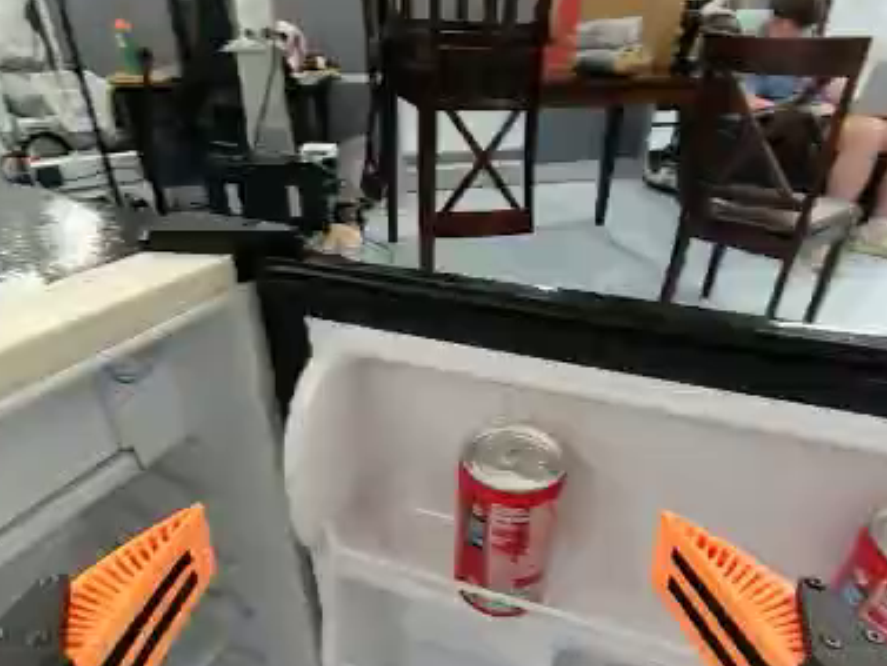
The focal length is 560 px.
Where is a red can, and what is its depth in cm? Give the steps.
Location: (514, 460)
Edges: (488, 586), (521, 425)
Size in pixels = √((521 − 488)² + (586 − 425)²) = 164 px
Actual size ≈ 9.0 cm
Depth = focal length × actual size ÷ size in pixels = 560 × 9.0 ÷ 164 = 30.7 cm
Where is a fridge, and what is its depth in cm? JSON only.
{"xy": [69, 410], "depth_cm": 36.1}
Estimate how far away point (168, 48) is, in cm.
287.4
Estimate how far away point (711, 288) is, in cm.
225.2
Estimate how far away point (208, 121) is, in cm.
235.8
